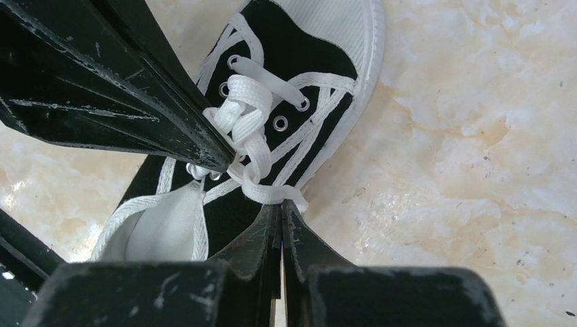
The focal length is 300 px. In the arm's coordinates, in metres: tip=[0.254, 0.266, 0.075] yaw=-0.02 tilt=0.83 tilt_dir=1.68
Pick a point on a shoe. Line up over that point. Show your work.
Shoe: pixel (285, 80)
Where the gripper would land: (294, 190)
Error right in the picture ≈ 0.000 m
Error up in the picture ≈ 0.067 m
Picture right, in the arm's axes = (cos(yaw), sin(yaw)) = (cos(-0.02), sin(-0.02)) = (1.000, -0.020)
Picture up, in the arm's axes = (-sin(yaw), cos(yaw)) = (0.020, 1.000)
Move = error right · picture right + error up · picture up = 0.000 · (1.000, -0.020) + 0.067 · (0.020, 1.000) = (0.001, 0.067) m
New position = tip + move = (0.254, 0.266) + (0.001, 0.067) = (0.255, 0.333) m
Distance to move = √(0.001² + 0.067²) = 0.067 m
Already lined up (within 0.02 m)? 0.067 ≥ 0.02, so no
